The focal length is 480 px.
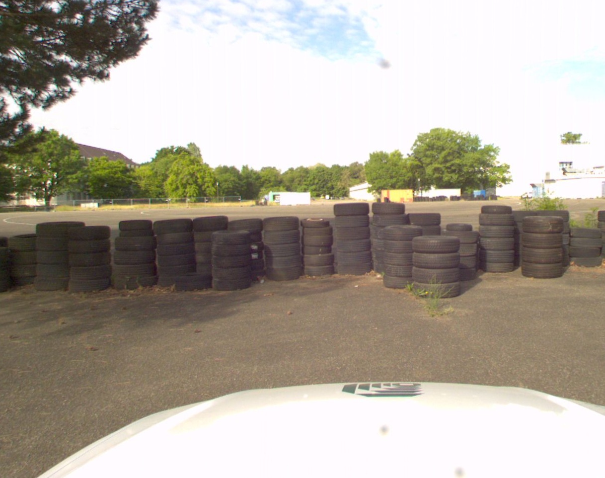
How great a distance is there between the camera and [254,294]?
7.62 m

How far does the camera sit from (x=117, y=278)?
9.03m

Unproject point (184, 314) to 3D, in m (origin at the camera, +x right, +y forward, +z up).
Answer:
(-1.46, 6.65, -0.95)

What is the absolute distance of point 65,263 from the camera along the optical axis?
918cm

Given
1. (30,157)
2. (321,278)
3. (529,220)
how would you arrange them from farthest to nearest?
(30,157), (321,278), (529,220)

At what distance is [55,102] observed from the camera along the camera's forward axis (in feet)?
37.5

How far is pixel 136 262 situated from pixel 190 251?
35.2 inches

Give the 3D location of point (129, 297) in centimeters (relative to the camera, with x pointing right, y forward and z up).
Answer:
(-263, 827, -88)

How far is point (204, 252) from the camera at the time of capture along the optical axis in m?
9.01

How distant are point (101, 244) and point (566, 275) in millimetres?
8045

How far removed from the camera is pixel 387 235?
740 cm

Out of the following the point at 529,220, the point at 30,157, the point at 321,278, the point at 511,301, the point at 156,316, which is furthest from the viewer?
the point at 30,157

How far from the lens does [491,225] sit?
8382 mm

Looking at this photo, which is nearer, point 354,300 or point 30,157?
point 354,300

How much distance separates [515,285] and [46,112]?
10359 mm

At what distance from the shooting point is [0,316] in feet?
24.2

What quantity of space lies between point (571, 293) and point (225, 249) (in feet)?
17.4

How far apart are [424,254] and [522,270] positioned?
253 centimetres

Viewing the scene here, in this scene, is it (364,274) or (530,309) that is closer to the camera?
(530,309)

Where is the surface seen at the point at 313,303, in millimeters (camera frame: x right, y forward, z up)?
(205, 6740, -857)

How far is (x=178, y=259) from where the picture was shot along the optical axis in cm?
880

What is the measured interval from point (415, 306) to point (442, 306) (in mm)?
357

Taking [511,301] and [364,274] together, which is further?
[364,274]
